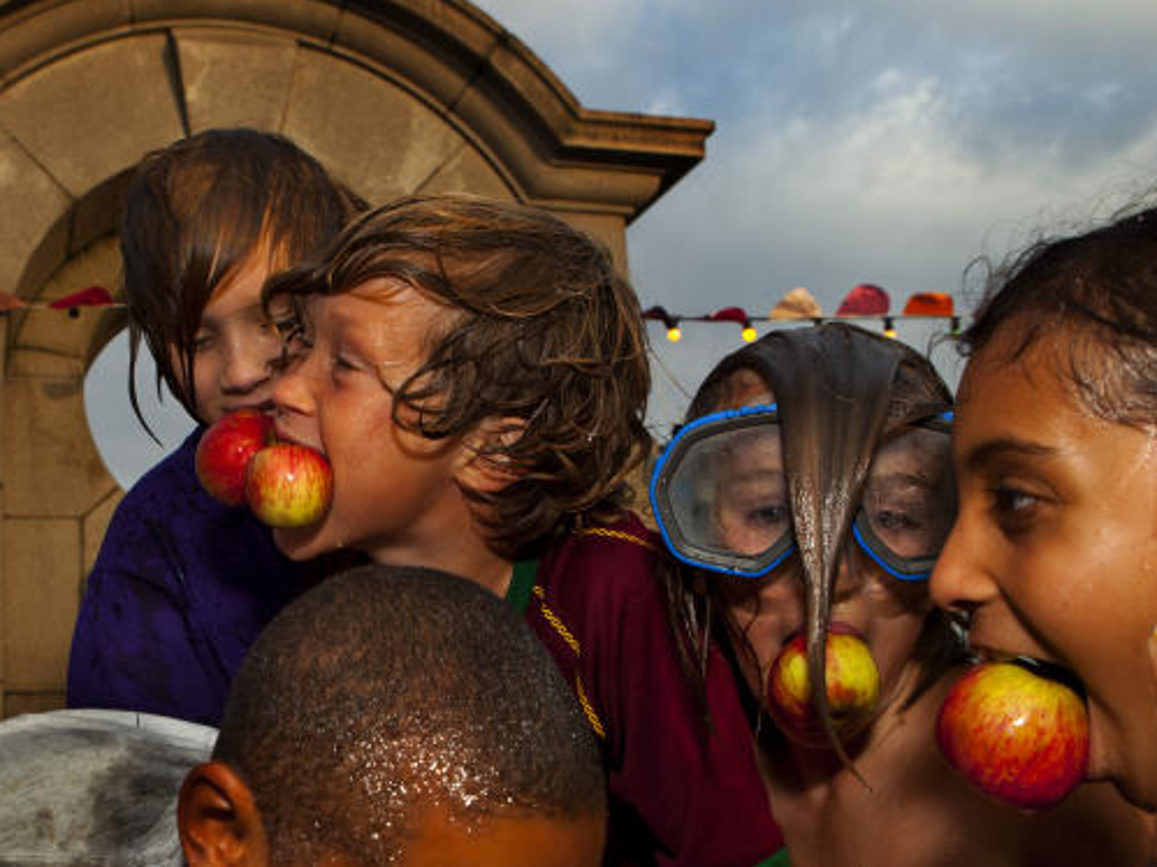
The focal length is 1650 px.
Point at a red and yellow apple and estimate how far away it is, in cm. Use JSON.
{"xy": [1014, 733], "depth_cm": 80.4}
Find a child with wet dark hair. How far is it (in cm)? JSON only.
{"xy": [539, 520], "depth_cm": 112.0}
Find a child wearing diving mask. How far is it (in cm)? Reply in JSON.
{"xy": [866, 763], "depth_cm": 109.6}
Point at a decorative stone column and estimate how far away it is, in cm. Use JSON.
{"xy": [28, 195], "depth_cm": 261.6}
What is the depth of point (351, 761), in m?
0.737
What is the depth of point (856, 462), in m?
1.022
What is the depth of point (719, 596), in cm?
107.0
